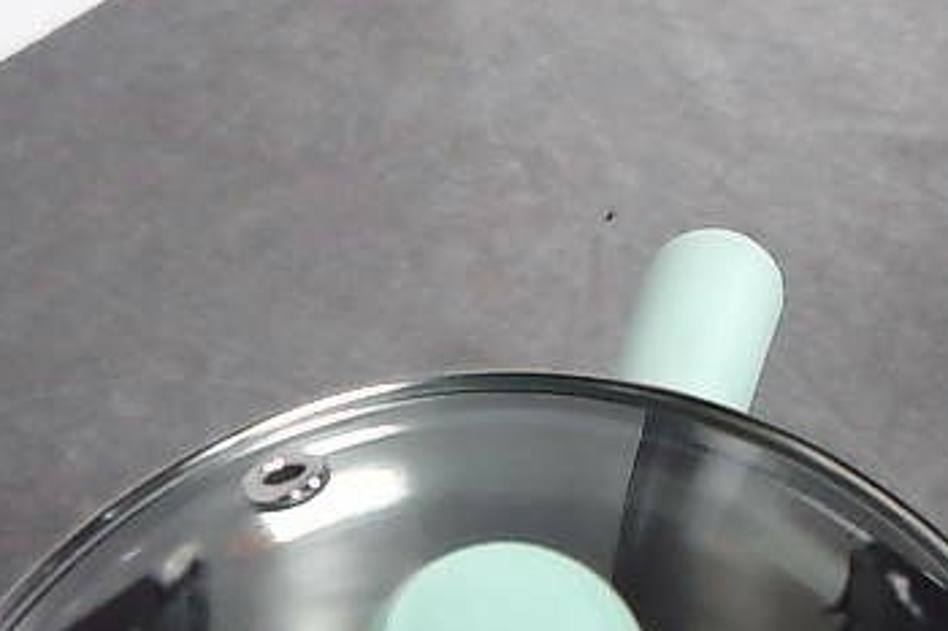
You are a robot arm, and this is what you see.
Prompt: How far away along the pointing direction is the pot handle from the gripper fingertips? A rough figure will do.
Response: Approx. 14 centimeters

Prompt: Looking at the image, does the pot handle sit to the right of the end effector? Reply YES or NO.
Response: YES

